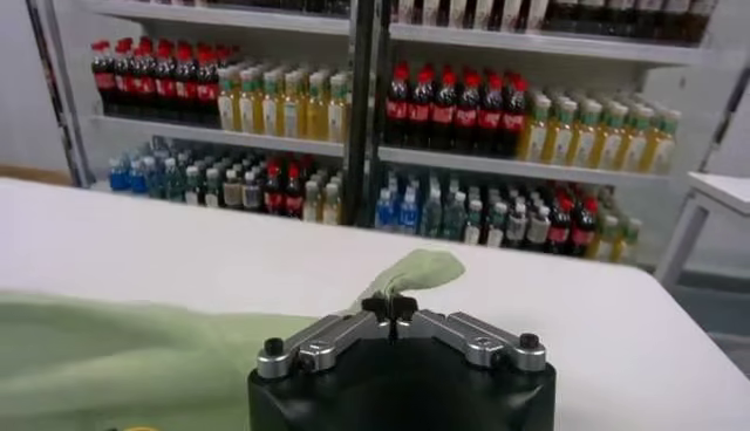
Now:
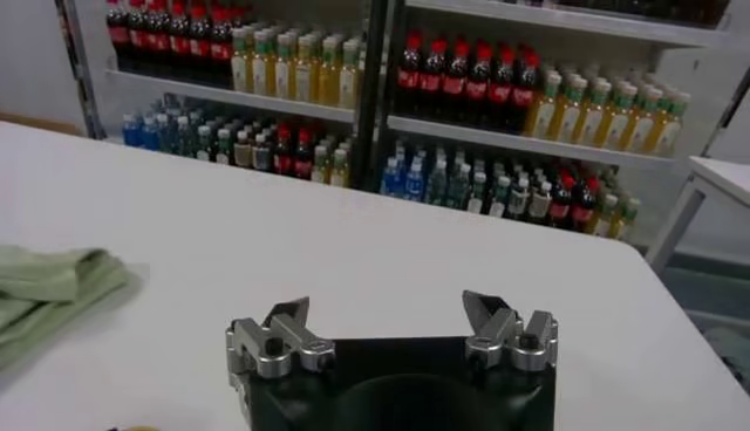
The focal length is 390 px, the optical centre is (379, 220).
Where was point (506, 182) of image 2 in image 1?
[503, 208]
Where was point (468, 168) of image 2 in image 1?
[462, 196]
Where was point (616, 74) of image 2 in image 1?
[605, 95]
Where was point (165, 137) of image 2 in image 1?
[153, 180]
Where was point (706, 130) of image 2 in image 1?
[700, 146]
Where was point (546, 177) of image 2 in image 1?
[543, 201]
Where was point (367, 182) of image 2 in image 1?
[360, 215]
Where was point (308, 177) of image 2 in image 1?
[300, 213]
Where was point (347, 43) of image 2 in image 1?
[334, 78]
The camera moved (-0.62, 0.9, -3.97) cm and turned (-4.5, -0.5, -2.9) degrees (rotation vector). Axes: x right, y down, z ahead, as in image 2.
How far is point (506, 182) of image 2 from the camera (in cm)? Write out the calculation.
Match in image 1: (503, 208)
Lens distortion: small
With the camera's turn undone = (503, 208) rotated by (4.5, 0.5, 2.9) degrees = (509, 184)
Shift in x = 509 − 506 = 3 px, too small to triangulate
Depth by eye ≈ 128.2 cm
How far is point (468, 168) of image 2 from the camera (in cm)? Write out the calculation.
Match in image 1: (462, 196)
Lens distortion: small
With the camera's turn undone = (462, 196) rotated by (4.5, 0.5, 2.9) degrees = (468, 169)
Shift in y = 169 − 168 = 1 px, too small to triangulate
Depth by eye ≈ 128.8 cm
